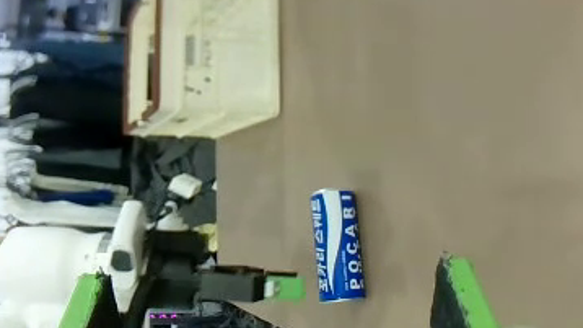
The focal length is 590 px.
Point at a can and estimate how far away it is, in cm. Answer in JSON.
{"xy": [337, 247], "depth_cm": 66.4}
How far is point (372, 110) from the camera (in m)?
0.674
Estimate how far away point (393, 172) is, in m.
0.624
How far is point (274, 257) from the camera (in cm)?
94.1
